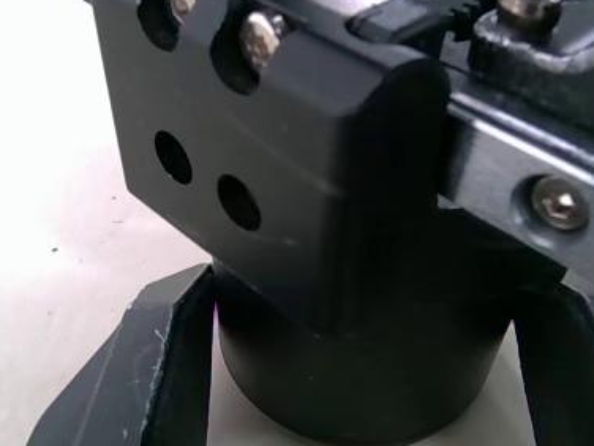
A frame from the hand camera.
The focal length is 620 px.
The distance of the surface at (240, 400) from the surface at (530, 211) is about 58 mm.
The distance of the surface at (506, 396) from the surface at (495, 347) is about 22 mm.
The distance of the surface at (5, 440) from the surface at (15, 242) is about 46 mm.
The distance from the camera to the surface at (495, 347) comes out to 88 mm.
The camera is separated from the surface at (506, 396) by 105 mm.
